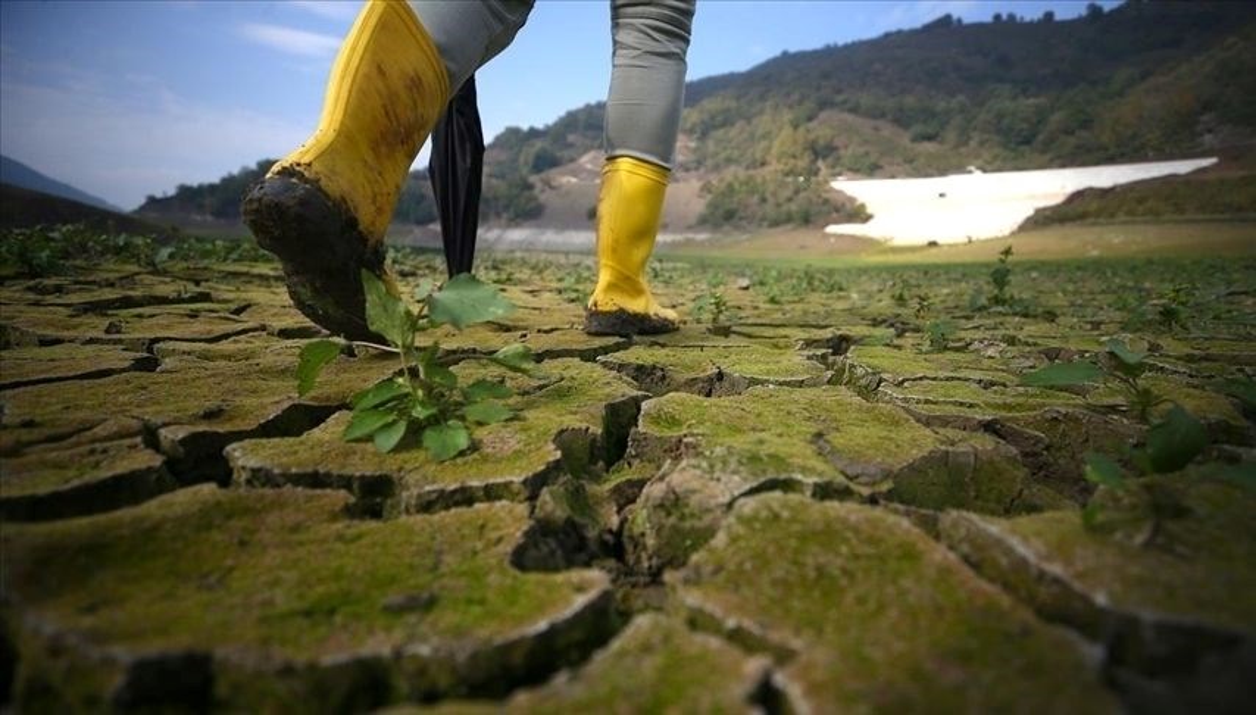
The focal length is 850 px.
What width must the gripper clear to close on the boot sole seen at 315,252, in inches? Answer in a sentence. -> The real width of the boot sole seen at 315,252 is roughly 3.9 in.
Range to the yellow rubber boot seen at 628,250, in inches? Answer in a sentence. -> From the viewpoint of this photo, the yellow rubber boot seen at 628,250 is 56.6 in away.
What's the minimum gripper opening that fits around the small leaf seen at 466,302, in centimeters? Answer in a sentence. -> The width across the small leaf seen at 466,302 works out to 4.8 cm.
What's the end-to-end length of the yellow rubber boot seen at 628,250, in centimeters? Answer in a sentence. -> The longest visible dimension of the yellow rubber boot seen at 628,250 is 30.1 cm.
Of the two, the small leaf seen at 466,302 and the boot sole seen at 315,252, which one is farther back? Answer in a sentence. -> Of the small leaf seen at 466,302 and the boot sole seen at 315,252, the more remote from the camera is the boot sole.
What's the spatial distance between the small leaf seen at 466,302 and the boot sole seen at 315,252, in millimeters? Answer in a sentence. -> The straight-line distance between the small leaf seen at 466,302 and the boot sole seen at 315,252 is 271 mm.
